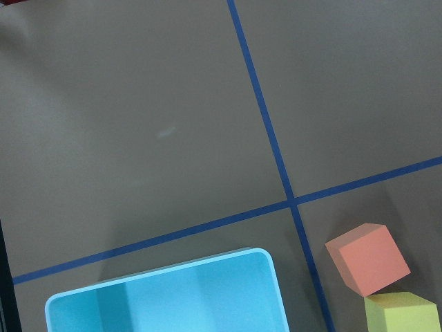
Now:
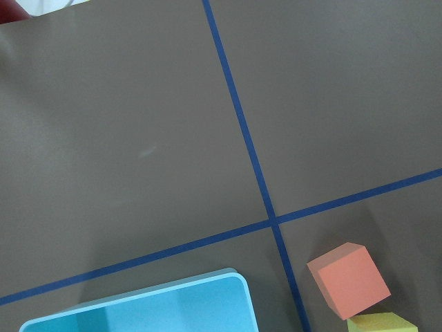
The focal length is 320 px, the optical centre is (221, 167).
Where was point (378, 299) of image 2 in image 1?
[398, 277]
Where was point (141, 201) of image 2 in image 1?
[160, 181]
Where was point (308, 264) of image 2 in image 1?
[326, 244]
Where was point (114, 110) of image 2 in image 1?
[132, 90]
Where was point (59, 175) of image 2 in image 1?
[78, 154]
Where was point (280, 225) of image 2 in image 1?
[298, 205]
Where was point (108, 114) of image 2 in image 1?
[127, 94]
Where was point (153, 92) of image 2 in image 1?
[172, 72]
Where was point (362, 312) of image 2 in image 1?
[381, 291]
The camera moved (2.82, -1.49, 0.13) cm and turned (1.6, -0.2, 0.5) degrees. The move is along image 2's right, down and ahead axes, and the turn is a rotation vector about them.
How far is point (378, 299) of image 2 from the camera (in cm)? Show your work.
In image 1: (398, 277)
Lens distortion: small
With the camera's turn undone = (398, 277) rotated by (-1.6, 0.2, -0.5) degrees = (402, 286)
Disparity in x = 402 − 378 = 24 px
Pixels from centre = 402 − 221 = 181 px
Depth = (focal length × move right − pixels from centre × move ahead) / disparity = (320 × 2.82 − 181 × 0.13) / 24 = (902.4 − 23.53) / 24 = 878.87 / 24 = 36.6 cm
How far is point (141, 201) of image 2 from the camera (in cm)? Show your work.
In image 1: (160, 181)
Lens distortion: small
With the camera's turn undone = (160, 181) rotated by (-1.6, 0.2, -0.5) degrees = (161, 190)
Disparity in x = 161 − 141 = 20 px
Pixels from centre = 161 − 221 = -60 px
Depth = (focal length × move right − pixels from centre × move ahead) / disparity = (320 × 2.82 − (-60) × 0.13) / 20 = (902.4 − (-7.8)) / 20 = 910.2 / 20 = 45.5 cm
